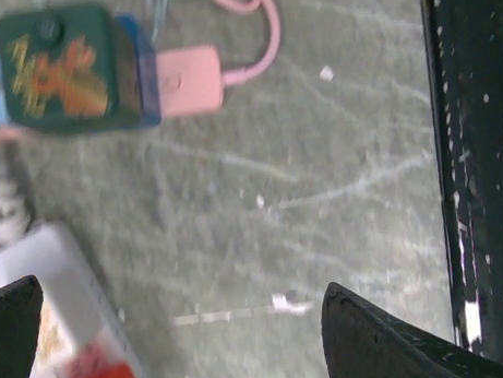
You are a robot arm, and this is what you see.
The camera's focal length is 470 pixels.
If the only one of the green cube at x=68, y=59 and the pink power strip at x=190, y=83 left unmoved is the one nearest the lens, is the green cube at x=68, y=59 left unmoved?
yes

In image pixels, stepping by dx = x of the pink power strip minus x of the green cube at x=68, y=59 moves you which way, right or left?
right

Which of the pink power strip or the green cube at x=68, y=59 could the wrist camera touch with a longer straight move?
the pink power strip

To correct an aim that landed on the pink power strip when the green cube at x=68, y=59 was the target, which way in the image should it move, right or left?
left

